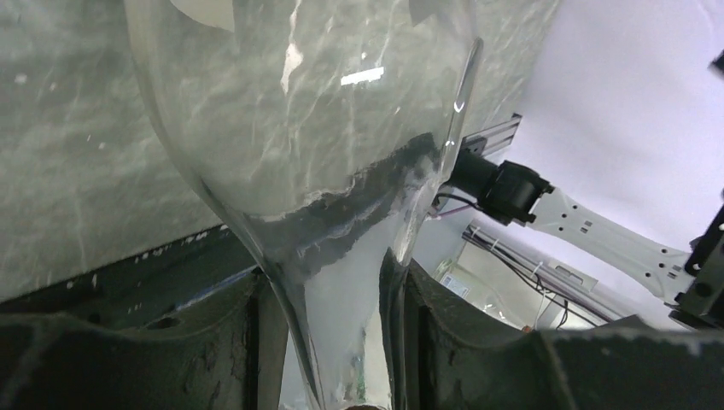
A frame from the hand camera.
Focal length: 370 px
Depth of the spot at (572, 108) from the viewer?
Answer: 728 millimeters
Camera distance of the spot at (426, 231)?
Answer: 679 millimeters
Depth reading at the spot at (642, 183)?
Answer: 690 millimeters
